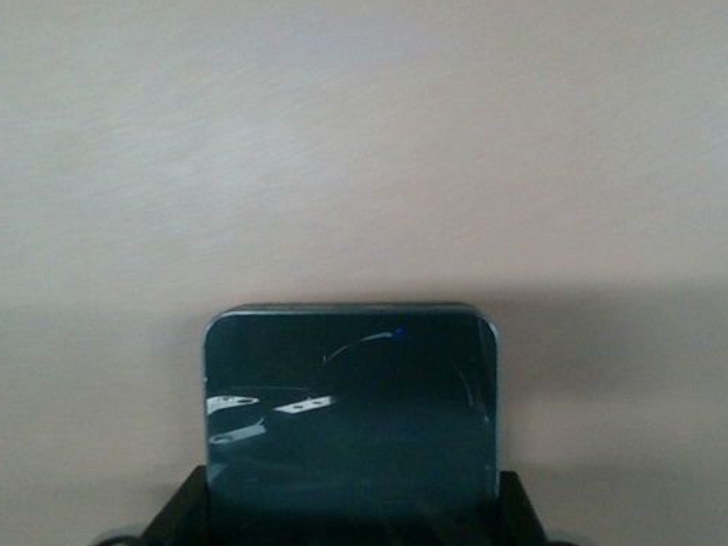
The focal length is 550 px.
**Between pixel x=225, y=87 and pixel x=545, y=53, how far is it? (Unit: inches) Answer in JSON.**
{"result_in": 3.5}

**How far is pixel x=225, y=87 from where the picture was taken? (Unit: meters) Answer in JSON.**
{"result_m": 0.156}

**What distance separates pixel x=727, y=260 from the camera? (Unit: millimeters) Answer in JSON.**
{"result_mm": 149}

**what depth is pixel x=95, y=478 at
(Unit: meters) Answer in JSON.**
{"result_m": 0.161}

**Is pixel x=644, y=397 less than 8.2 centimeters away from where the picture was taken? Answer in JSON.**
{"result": false}

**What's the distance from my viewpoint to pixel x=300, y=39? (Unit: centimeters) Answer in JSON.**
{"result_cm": 15.4}

